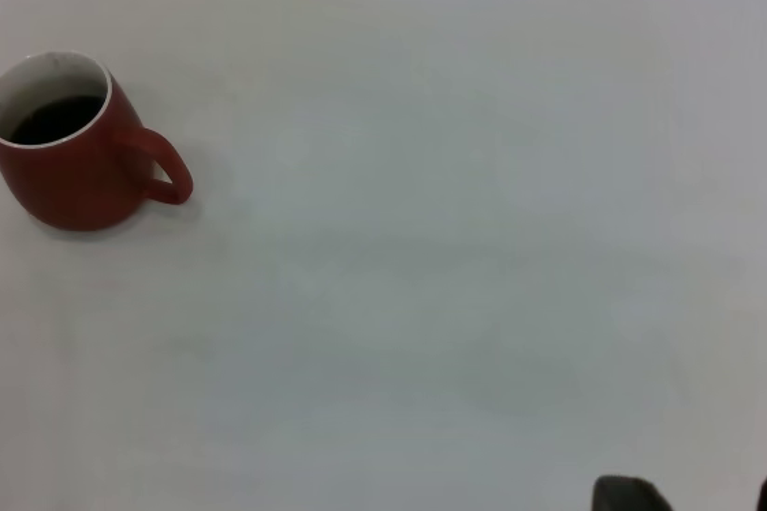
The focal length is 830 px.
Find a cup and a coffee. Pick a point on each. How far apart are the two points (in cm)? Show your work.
Cup: pixel (86, 179), depth ≈ 52.3 cm
Coffee: pixel (62, 118), depth ≈ 54.3 cm
Gap in the image plane ≈ 4.8 cm
Depth gap = 54.3 − 52.3 = 2.0 cm
Straight-line distance = √(gap in the image plane² + depth gap²) = √(4.8² + 2.0²) = 5.2 cm
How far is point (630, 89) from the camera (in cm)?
62.8
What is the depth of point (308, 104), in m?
0.62
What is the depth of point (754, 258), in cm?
55.3
